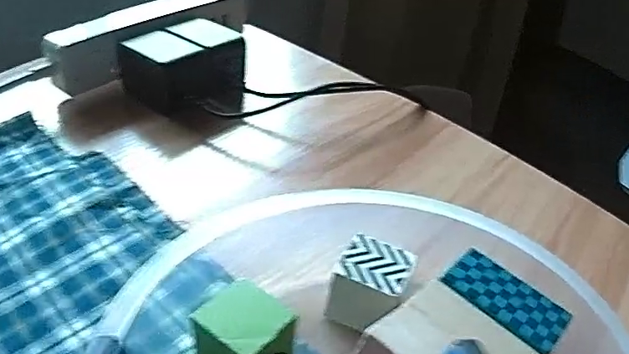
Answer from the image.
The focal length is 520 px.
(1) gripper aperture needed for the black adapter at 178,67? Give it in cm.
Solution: I'd put it at 9.5cm.
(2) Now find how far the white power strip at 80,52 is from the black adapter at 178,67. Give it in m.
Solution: I get 0.080m.
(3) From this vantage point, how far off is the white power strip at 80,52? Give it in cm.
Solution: I'd say 34.7cm.
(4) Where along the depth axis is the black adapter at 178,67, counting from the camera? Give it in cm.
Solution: I'd say 33.9cm.
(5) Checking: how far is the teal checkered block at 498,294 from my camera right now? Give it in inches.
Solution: Maybe 8.1in.
